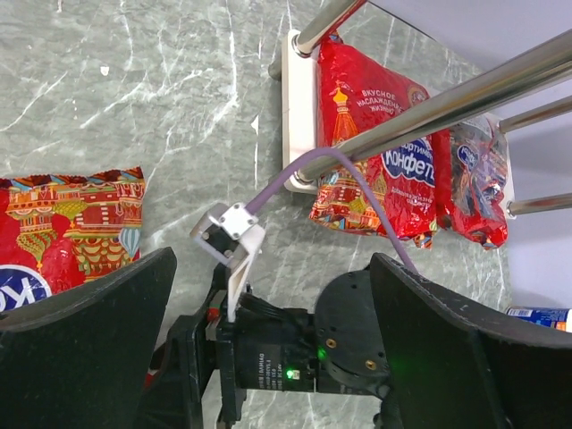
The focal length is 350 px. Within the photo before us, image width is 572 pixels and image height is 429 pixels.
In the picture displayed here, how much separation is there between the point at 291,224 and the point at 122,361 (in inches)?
14.08

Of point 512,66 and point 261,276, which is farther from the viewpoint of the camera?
point 261,276

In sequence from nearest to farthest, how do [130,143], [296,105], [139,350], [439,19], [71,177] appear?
[139,350], [71,177], [130,143], [296,105], [439,19]

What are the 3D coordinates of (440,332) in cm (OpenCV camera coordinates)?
(3.7, 2.7, 8.2)

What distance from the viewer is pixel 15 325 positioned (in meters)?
0.069

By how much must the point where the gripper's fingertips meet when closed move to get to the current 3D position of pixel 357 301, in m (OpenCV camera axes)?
(0.045, 0.028, 0.040)

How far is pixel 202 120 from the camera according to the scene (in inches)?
16.16

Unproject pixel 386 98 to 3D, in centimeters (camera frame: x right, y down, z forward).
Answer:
(12.0, -13.9, 41.0)

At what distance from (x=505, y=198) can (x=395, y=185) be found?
1.155 ft

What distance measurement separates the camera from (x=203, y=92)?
416 mm

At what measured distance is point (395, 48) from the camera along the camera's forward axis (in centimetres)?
62.9

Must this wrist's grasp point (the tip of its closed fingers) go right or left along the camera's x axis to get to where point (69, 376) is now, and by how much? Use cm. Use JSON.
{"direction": "left", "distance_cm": 4.3}

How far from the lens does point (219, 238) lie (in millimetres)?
236

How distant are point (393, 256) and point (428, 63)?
0.402m

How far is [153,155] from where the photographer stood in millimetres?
374

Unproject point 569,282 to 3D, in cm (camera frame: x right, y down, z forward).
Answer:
(55.2, 12.8, 67.0)

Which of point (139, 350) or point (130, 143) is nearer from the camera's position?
point (139, 350)

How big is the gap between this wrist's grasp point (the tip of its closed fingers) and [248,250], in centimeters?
8.8

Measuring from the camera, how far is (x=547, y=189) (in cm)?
71.8

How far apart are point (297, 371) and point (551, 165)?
0.754 meters

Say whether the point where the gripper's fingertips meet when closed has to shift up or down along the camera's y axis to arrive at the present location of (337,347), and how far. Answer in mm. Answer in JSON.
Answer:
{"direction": "down", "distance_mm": 49}

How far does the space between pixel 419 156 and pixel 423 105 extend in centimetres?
19.9

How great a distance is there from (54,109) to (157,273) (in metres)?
0.292

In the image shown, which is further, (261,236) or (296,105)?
(296,105)

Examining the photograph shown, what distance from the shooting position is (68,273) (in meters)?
0.255

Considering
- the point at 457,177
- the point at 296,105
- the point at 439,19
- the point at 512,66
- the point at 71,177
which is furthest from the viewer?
the point at 439,19

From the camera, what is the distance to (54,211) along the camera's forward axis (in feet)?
0.876
